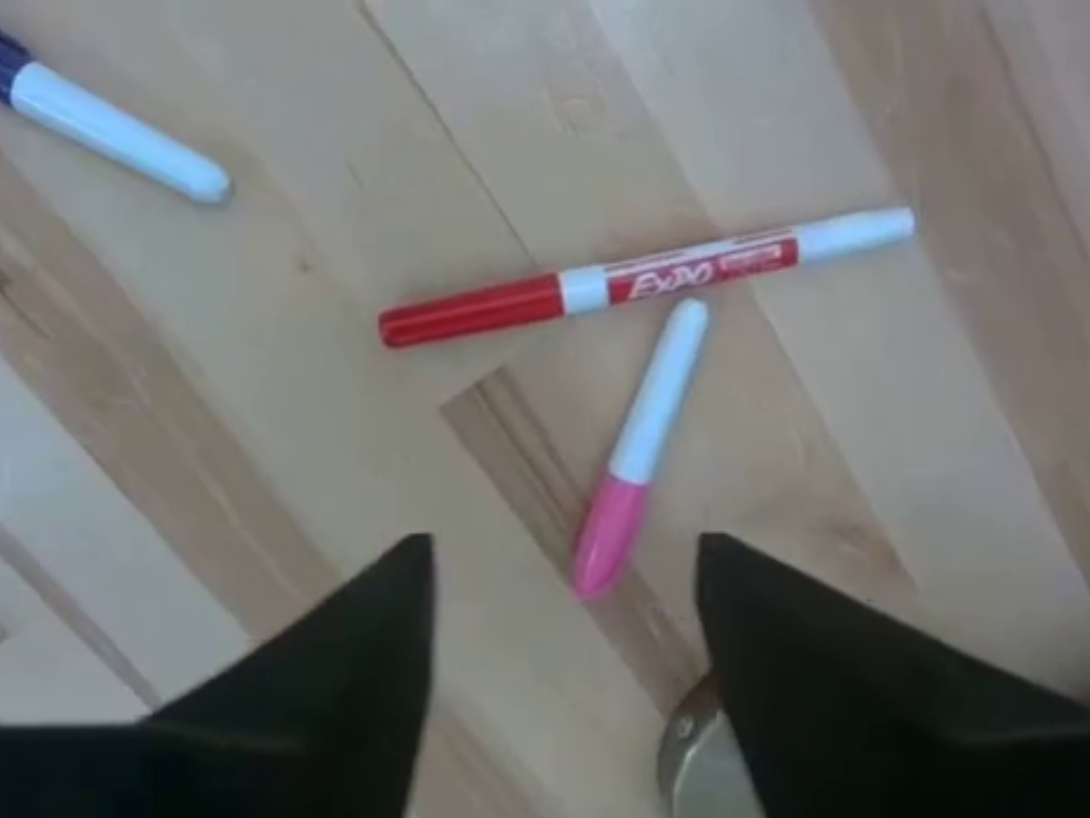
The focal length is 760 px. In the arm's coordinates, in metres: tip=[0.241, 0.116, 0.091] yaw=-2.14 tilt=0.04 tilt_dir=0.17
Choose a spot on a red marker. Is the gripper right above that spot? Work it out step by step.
Red marker: pixel (644, 278)
Spot straight below the gripper: (543, 369)
Error right in the image: about 0.025 m
Error up in the image: about 0.026 m
Image right, in the arm's axes = (cos(yaw), sin(yaw)) = (cos(-2.14), sin(-2.14)) = (-0.539, -0.842)
Image up, in the arm's axes = (-sin(yaw), cos(yaw)) = (0.842, -0.539)
Move = error right * image right + error up * image up = 0.025 * (-0.539, -0.842) + 0.026 * (0.842, -0.539) = (0.008, -0.035) m
New position = tip + move = (0.241, 0.116) + (0.008, -0.035) = (0.249, 0.081) m
Length of the move = sqrt(0.008^2 + (-0.035)^2) = 0.036 m
Lined up (within 0.02 m)? 0.036 >= 0.02, so no
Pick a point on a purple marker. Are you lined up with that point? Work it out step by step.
Purple marker: pixel (38, 92)
Spot straight below the gripper: (543, 369)
Error right in the image: about -0.119 m
Error up in the image: about 0.070 m
Image right, in the arm's axes = (cos(yaw), sin(yaw)) = (cos(-2.14), sin(-2.14)) = (-0.539, -0.842)
Image up, in the arm's axes = (-sin(yaw), cos(yaw)) = (0.842, -0.539)
Move = error right * image right + error up * image up = -0.119 * (-0.539, -0.842) + 0.070 * (0.842, -0.539) = (0.123, 0.062) m
New position = tip + move = (0.241, 0.116) + (0.123, 0.062) = (0.364, 0.178) m
Length of the move = sqrt(0.123^2 + 0.062^2) = 0.138 m
Lined up (within 0.02 m)? 0.138 >= 0.02, so no
